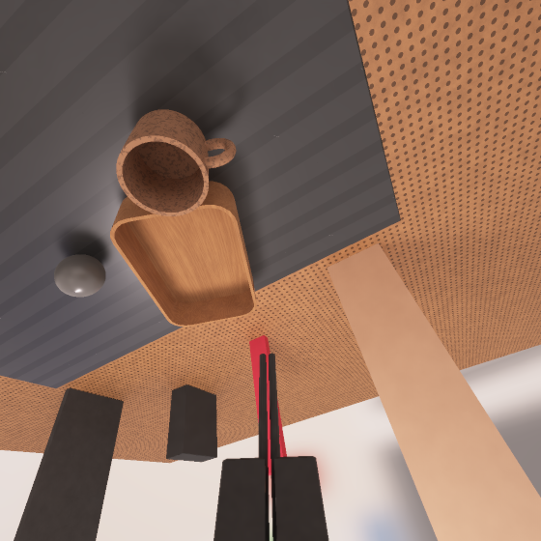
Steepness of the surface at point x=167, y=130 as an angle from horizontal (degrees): 90
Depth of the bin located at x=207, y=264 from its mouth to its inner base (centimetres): 4.6
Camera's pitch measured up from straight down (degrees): 48
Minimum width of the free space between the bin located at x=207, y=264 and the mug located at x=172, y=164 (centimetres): 0.5
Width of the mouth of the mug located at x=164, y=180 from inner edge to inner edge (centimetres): 6.8
